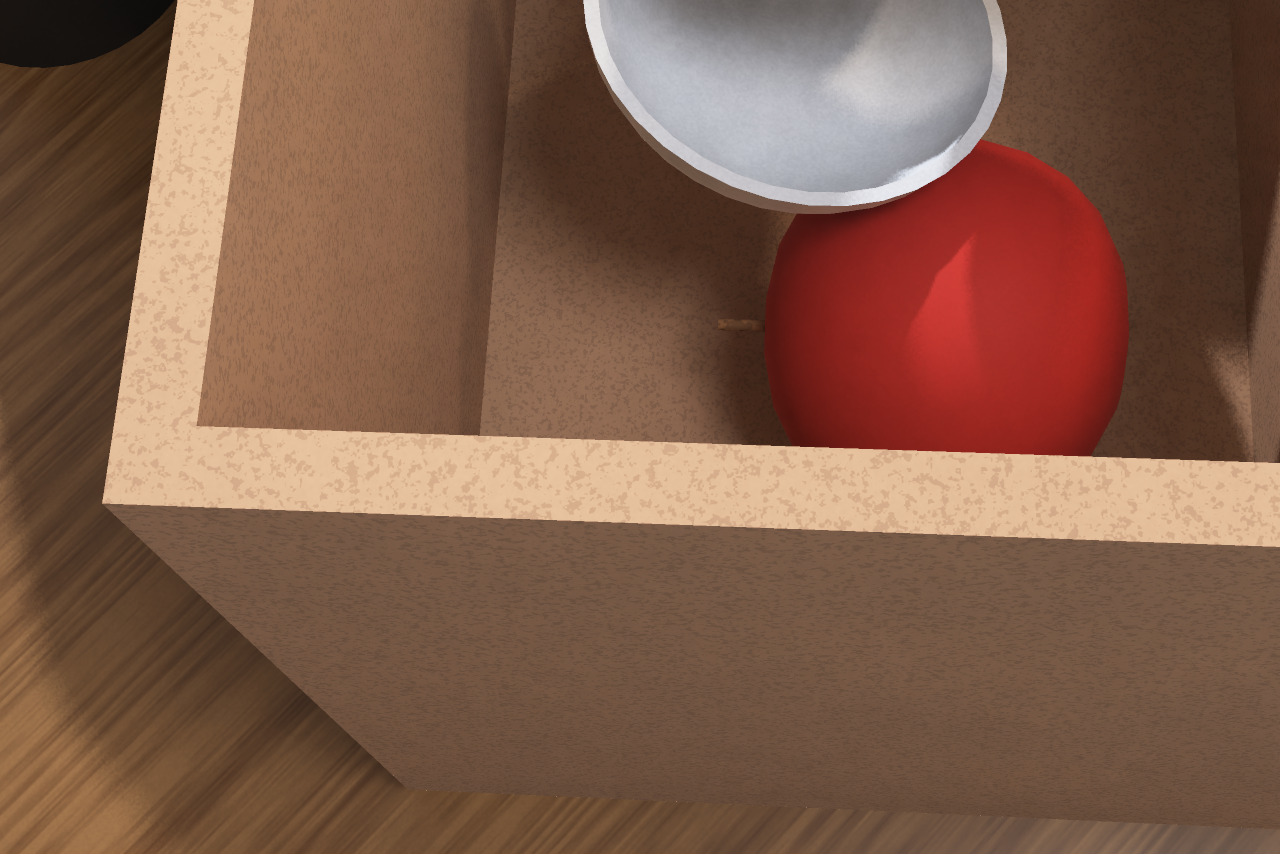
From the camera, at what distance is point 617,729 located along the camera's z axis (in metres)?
0.348

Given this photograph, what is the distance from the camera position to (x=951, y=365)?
1.231 ft

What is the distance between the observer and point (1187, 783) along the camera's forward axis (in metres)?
0.370

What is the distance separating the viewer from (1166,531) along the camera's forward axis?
21.8 centimetres

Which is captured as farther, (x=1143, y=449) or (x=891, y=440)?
(x=1143, y=449)

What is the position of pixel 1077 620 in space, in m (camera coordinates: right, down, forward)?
(0.058, 0.025, 0.254)

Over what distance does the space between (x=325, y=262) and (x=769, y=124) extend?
0.437ft

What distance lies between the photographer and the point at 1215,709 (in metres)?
0.303

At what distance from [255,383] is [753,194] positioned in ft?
0.447

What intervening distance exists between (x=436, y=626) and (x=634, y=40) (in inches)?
6.31

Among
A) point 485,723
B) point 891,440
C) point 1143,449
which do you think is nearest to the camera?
point 485,723

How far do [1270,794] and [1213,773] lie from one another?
0.027m

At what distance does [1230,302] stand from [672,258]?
133 millimetres

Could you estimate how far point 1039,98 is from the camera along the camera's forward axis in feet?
1.570

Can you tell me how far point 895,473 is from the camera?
222 millimetres

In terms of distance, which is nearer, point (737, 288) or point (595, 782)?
point (595, 782)

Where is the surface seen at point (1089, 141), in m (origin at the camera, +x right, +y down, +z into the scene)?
(0.111, -0.070, 0.474)

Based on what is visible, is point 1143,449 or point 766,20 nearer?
point 766,20

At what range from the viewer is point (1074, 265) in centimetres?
38.2

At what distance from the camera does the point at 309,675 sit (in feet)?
1.036

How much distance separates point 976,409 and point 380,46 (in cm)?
13.6

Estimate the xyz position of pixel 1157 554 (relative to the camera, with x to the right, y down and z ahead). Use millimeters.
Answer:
(60, 15, 222)

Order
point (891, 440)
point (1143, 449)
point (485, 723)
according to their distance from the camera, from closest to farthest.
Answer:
point (485, 723) < point (891, 440) < point (1143, 449)
